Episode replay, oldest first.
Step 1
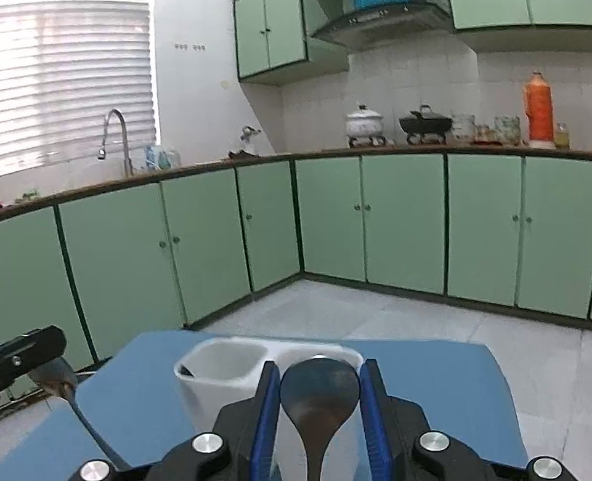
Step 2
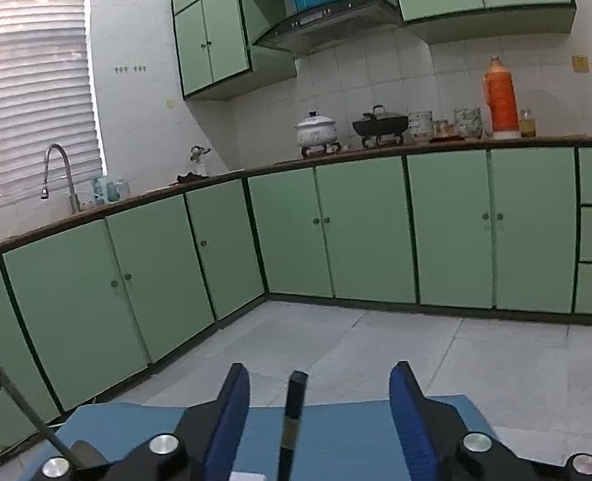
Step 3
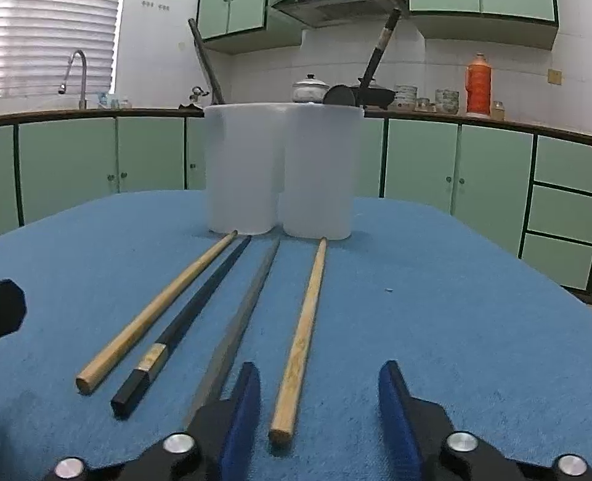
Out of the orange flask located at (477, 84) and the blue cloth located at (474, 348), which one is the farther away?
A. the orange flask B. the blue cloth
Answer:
A
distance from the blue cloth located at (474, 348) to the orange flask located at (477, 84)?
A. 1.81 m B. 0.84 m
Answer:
A
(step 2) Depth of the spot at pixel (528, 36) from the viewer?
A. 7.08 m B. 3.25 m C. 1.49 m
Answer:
C
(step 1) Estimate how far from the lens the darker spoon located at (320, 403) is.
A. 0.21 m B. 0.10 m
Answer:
B
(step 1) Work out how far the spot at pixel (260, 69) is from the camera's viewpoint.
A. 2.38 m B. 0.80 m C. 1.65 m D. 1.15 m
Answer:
A
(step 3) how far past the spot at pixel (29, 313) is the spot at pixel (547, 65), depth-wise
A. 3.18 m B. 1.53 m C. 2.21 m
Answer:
B
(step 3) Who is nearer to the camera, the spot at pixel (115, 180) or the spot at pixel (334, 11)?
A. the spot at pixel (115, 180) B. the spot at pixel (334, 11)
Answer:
A
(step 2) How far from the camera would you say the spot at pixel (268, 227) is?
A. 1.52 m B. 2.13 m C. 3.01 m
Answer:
B
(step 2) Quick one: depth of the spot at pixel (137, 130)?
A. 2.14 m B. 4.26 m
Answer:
A
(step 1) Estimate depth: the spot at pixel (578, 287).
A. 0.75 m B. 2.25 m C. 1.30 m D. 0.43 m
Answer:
C
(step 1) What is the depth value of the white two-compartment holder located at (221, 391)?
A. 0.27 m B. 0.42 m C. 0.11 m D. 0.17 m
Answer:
A
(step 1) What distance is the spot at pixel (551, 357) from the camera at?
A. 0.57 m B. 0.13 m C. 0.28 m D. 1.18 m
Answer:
D
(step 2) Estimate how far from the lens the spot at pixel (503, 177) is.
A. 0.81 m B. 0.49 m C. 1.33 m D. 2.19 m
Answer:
C
